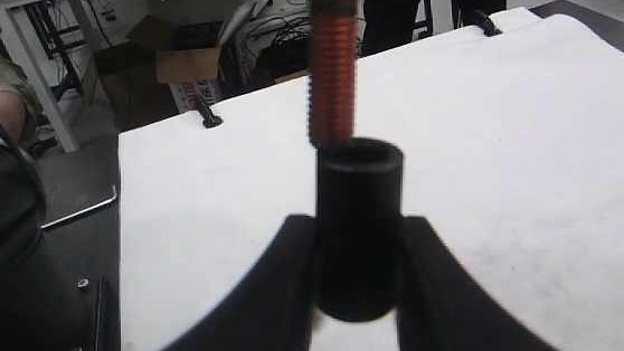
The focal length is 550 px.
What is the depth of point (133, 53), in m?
2.204
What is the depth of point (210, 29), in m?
2.129
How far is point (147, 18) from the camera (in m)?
2.139
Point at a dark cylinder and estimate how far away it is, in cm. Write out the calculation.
Position in the image: (359, 216)
Endpoints: (354, 321), (361, 139)
Size in pixels = √((361 − 354)² + (321 − 139)²) = 182 px
Real size ≈ 3.7 cm
Depth = focal length × real size / size in pixels = 550 × 3.7 / 182 = 11.2 cm
